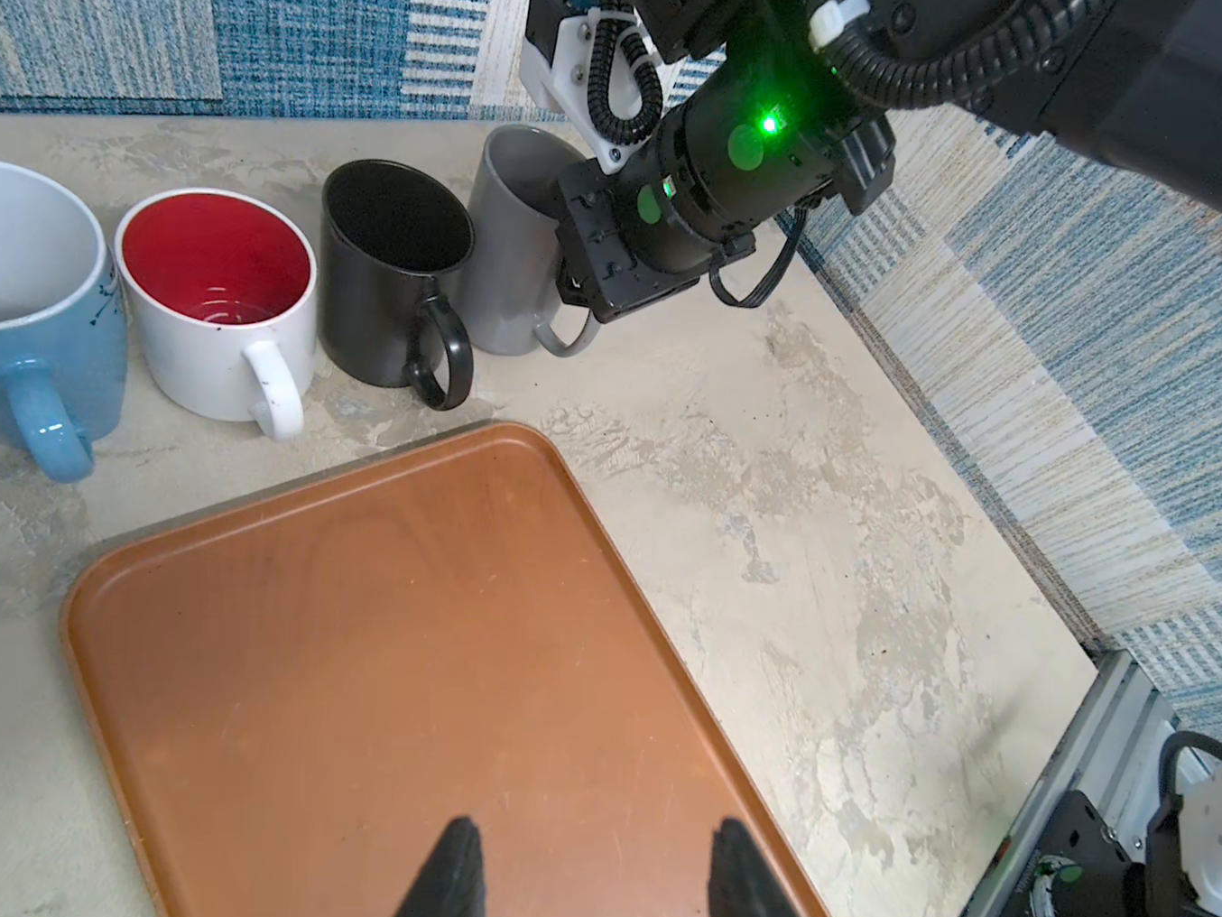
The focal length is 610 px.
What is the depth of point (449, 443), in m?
0.39
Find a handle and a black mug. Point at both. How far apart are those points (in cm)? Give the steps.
Handle: pixel (275, 411), depth: about 30.1 cm
Black mug: pixel (395, 226), depth: about 37.6 cm
Difference across the image: about 12.2 cm
Depth difference = 37.6 - 30.1 = 7.5 cm
Total distance = sqrt(difference across the image^2 + depth difference^2) = sqrt(12.2^2 + 7.5^2) = 14.3 cm
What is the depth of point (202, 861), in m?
0.26
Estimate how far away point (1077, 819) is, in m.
0.48
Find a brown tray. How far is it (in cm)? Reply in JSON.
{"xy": [377, 655], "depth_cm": 32.2}
